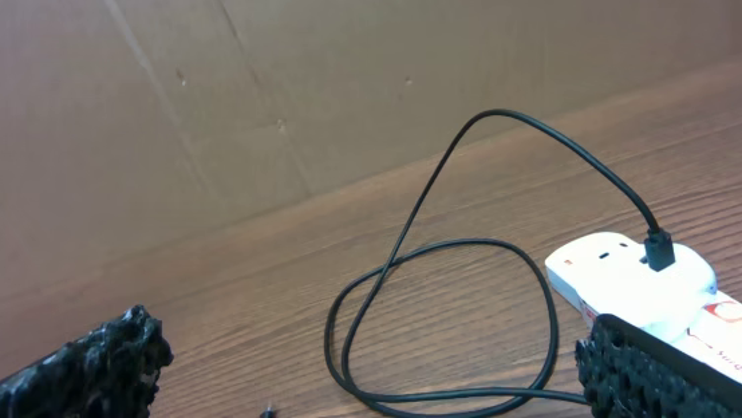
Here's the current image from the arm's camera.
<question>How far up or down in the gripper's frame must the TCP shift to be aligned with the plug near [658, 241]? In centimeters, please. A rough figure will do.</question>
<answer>6 cm down</answer>
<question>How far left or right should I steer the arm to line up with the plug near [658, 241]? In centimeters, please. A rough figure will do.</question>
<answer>15 cm to the right</answer>
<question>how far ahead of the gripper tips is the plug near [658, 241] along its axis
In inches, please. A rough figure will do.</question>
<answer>5 in</answer>
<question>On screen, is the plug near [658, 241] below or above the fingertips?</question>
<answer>above</answer>
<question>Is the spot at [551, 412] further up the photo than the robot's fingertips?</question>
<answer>no</answer>
